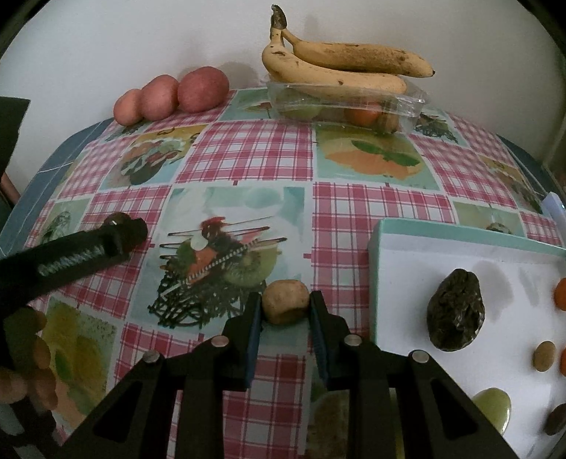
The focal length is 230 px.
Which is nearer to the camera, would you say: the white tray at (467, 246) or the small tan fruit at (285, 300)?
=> The small tan fruit.
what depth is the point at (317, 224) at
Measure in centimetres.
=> ~15.7 cm.
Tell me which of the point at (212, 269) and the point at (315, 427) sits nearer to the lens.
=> The point at (315, 427).
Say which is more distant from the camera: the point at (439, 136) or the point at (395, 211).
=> The point at (439, 136).
